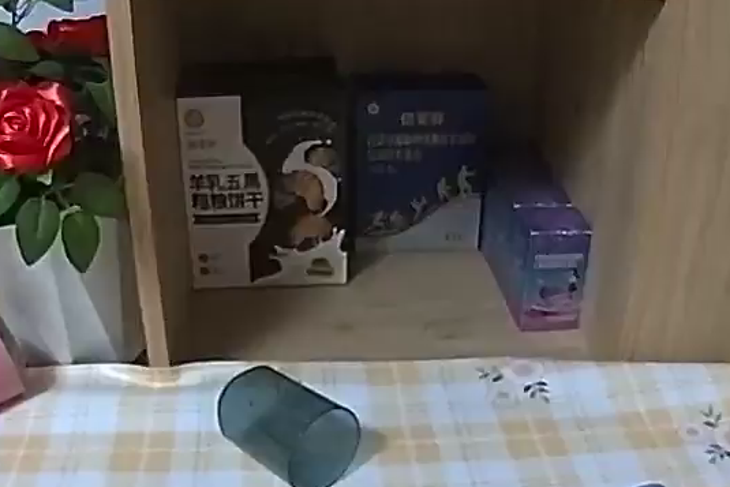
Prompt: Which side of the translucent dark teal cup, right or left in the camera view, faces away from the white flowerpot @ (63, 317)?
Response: right

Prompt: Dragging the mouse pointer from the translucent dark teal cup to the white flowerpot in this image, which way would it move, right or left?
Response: left

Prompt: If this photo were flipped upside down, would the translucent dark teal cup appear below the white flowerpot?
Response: no

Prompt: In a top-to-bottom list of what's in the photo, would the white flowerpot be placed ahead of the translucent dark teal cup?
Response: yes

